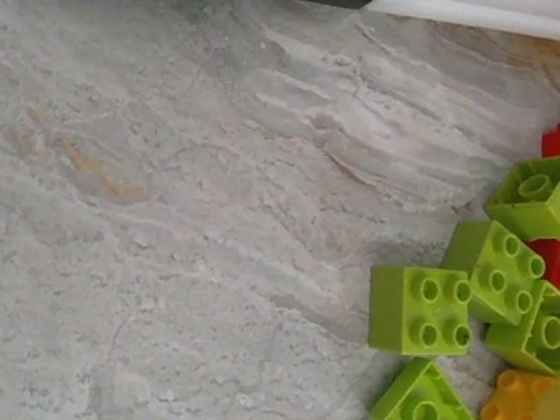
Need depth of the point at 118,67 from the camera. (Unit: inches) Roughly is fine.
8 in
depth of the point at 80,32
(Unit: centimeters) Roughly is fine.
20 cm
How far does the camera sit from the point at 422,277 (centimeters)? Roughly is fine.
23 cm
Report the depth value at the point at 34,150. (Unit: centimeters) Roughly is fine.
19 cm
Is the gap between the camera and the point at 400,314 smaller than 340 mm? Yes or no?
yes
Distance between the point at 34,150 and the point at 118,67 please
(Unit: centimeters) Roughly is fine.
4 cm
